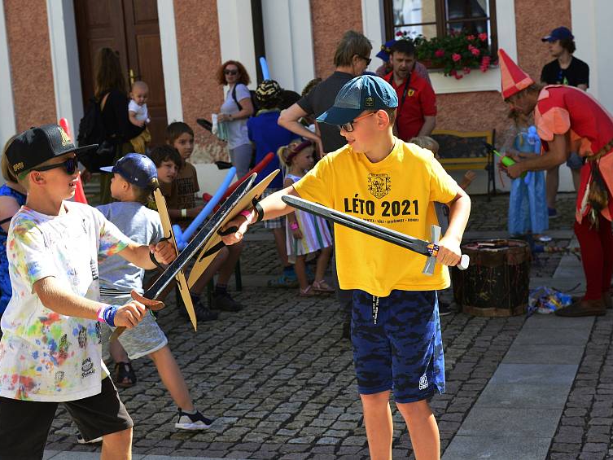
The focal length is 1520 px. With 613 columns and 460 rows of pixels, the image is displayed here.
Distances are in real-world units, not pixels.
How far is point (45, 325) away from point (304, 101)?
508cm

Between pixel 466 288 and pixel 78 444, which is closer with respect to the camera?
pixel 78 444

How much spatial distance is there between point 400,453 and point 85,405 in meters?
1.81

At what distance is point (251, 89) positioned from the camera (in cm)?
2000

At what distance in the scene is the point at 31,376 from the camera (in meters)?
5.12

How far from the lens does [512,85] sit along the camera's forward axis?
31.5 ft

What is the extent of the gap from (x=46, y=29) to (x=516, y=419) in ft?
51.1

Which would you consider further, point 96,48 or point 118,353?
point 96,48

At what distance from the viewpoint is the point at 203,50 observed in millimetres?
20295

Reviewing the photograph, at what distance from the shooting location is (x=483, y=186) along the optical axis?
61.2 feet

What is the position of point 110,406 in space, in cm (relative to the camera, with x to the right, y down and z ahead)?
(-70, 63, 540)

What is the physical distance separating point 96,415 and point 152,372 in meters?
3.71

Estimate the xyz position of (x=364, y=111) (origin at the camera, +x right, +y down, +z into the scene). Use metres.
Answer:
(0.21, -0.42, 5.44)

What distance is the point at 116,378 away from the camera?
8.72 m

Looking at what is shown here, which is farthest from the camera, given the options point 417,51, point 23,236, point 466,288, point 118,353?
point 417,51

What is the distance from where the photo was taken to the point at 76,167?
529 centimetres

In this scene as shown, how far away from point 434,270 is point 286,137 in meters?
7.24

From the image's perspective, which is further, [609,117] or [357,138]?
[609,117]

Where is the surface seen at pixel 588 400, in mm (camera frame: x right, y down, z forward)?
(1385, 834, 7475)

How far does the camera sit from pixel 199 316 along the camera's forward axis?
10855mm

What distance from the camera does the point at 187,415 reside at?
7.37 metres

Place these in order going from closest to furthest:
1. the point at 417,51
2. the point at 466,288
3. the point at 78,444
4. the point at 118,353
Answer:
the point at 78,444
the point at 118,353
the point at 466,288
the point at 417,51

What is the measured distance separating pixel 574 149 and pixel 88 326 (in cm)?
526
